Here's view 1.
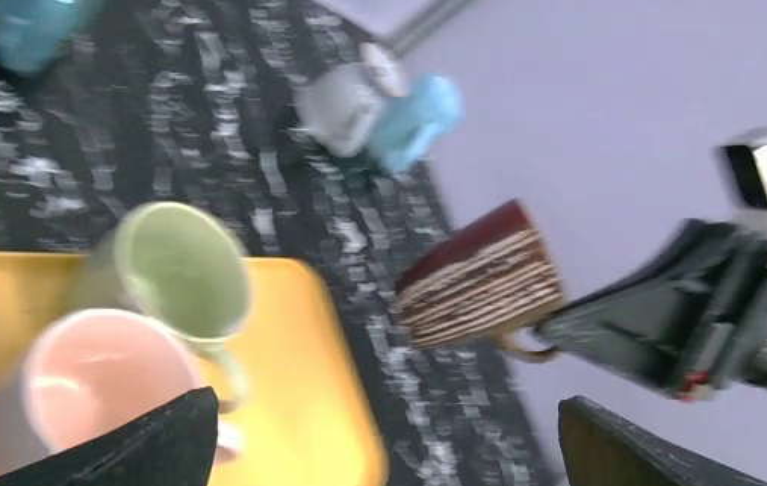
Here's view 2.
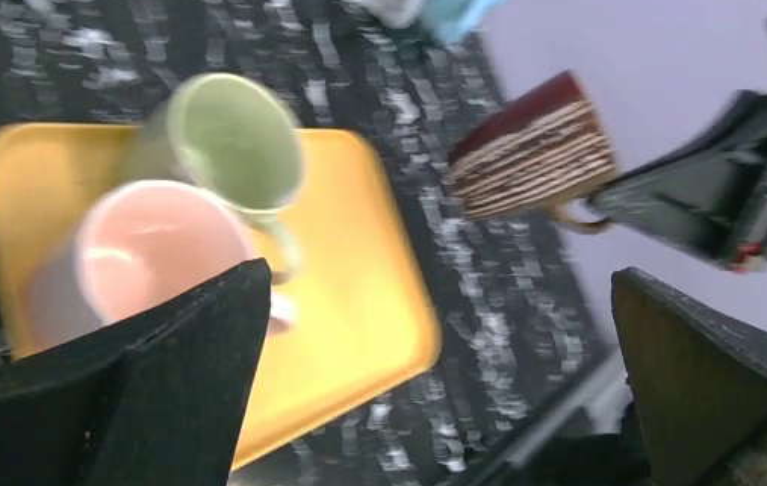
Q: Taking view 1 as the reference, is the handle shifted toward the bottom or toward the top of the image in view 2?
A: toward the top
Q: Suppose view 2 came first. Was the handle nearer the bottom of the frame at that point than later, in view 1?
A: no
